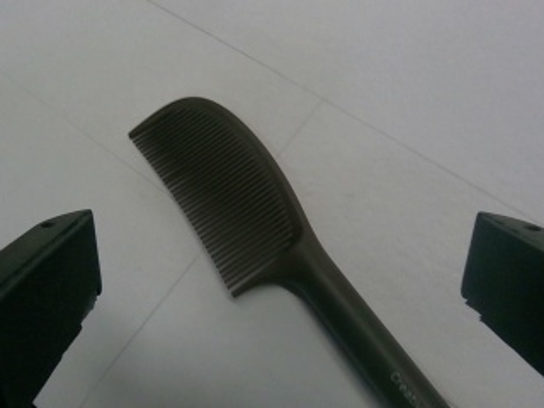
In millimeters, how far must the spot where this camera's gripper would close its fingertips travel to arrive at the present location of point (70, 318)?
60

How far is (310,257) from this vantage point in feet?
0.546

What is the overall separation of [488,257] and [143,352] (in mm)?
141

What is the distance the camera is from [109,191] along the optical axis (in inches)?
7.32

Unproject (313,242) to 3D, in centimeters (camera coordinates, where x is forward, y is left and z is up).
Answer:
(17.0, -1.9, -1.7)

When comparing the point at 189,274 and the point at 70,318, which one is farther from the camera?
the point at 189,274

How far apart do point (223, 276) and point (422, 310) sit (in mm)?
91

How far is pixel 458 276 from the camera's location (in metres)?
0.176

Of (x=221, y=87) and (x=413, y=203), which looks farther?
(x=221, y=87)

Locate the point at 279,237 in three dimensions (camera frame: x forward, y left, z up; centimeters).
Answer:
(17.1, -0.3, -1.5)

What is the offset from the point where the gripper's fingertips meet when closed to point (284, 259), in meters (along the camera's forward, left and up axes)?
(0.054, -0.005, -0.016)

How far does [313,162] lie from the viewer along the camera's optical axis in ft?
0.633

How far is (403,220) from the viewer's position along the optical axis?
184 millimetres

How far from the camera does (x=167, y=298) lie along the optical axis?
169mm

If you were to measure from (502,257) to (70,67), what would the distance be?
0.761ft

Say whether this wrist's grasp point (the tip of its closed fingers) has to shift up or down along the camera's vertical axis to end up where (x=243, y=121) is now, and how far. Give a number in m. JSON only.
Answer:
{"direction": "up", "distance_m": 0.053}

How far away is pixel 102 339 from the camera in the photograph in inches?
6.41

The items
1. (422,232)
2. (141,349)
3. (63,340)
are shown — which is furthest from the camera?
(422,232)

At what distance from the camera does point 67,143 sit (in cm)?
19.4

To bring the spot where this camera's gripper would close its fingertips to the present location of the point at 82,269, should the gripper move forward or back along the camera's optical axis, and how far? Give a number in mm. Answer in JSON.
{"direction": "back", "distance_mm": 32}

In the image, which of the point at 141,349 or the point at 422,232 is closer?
the point at 141,349

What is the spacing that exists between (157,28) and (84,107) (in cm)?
6.7

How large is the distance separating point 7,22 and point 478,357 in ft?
1.049

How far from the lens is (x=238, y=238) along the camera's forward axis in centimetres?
17.4

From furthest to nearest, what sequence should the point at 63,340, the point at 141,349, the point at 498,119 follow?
the point at 498,119, the point at 141,349, the point at 63,340

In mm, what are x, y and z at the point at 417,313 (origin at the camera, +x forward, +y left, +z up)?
(170, -65, -49)

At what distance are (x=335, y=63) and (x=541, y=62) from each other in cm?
11.3
